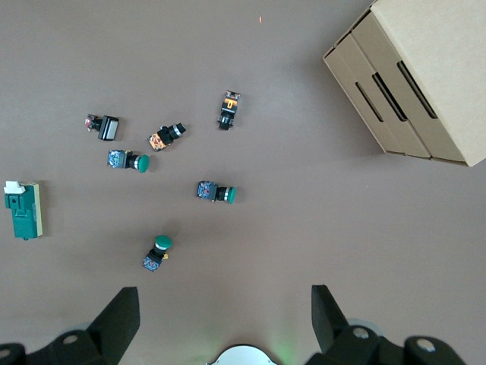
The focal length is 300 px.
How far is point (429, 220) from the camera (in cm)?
64.9
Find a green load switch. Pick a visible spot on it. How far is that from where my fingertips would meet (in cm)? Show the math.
Where the fingertips would meet: at (225, 290), depth: about 16.4 cm
Green load switch: at (23, 199), depth: about 62.0 cm
Forward = object depth - fingertip depth = 62.0 - 16.4 = 45.6 cm
Right of the fingertips: about -46.1 cm
Down from the fingertips: about -2.6 cm
Straight-line distance = sqrt(forward^2 + right^2 + down^2) = sqrt(45.6^2 + (-46.1)^2 + (-2.6)^2) = 64.9 cm
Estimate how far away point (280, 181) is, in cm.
64.2
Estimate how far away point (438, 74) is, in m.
0.360
